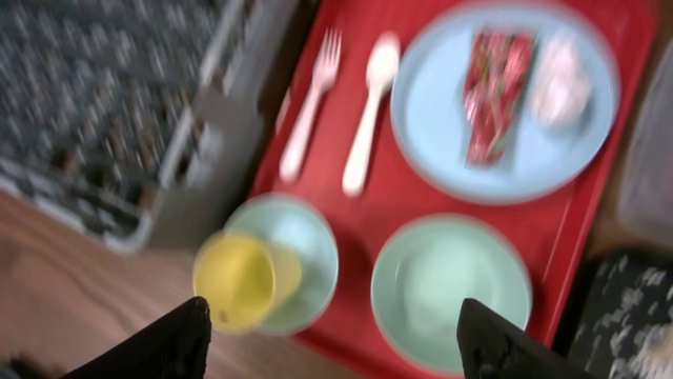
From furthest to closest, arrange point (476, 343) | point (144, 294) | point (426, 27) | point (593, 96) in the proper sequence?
point (144, 294) → point (426, 27) → point (593, 96) → point (476, 343)

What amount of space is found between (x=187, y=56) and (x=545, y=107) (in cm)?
38.9

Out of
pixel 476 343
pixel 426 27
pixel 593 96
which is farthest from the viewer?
pixel 426 27

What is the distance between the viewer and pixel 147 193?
0.41 m

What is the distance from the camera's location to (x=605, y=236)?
28.5 centimetres

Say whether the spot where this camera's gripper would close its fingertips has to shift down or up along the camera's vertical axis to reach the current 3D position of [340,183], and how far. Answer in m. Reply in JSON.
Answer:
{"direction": "up", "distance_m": 0.039}

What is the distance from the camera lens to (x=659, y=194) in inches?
10.74

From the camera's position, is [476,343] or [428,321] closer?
[476,343]

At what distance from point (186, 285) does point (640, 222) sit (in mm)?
437

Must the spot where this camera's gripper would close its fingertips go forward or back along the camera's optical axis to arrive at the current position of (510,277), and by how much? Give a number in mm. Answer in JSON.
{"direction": "forward", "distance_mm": 179}

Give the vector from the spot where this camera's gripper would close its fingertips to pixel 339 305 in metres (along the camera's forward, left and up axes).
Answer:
(0.238, -0.006, -0.080)

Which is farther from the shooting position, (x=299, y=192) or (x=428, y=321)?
(x=299, y=192)

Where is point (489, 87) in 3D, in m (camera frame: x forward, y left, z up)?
(0.317, -0.146, 0.094)

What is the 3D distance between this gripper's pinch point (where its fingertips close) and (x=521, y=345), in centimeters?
4.7

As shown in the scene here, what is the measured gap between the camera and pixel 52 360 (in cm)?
41.5

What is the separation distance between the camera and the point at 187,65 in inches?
16.02

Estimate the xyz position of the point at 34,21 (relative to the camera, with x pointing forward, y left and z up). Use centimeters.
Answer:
(47.4, 41.9, 23.3)

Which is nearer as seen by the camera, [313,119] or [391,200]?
[391,200]

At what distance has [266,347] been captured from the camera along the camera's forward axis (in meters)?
0.35

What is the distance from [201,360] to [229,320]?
0.20 m

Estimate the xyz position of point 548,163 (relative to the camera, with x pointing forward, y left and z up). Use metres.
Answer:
(0.298, -0.189, 0.022)

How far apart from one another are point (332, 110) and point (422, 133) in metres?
0.10

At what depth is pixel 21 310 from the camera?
440 millimetres

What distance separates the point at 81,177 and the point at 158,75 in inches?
6.41

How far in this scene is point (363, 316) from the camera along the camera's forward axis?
0.33m

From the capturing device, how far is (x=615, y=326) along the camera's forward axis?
0.27m

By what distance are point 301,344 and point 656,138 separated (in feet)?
1.19
